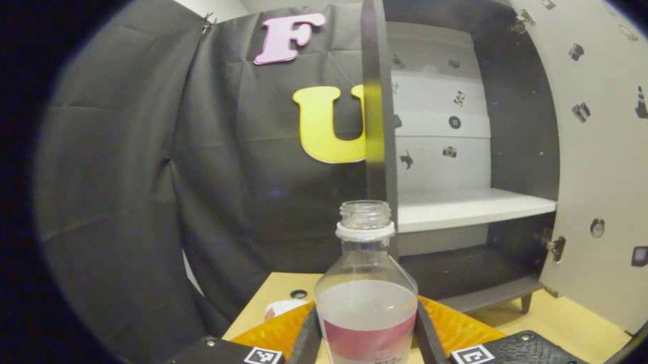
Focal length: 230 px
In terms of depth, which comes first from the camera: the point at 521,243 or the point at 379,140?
Closer: the point at 379,140
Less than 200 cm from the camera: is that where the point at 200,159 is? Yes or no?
Yes.
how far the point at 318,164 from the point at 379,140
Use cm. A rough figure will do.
That's roughly 45 cm.
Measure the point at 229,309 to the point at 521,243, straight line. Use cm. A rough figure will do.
112 cm
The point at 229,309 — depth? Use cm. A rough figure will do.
80 cm or so.
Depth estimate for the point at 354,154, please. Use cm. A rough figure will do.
Looks like 73 cm.
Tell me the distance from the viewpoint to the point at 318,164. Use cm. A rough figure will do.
Somewhere near 75 cm.
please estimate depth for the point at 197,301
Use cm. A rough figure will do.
69 cm or so.
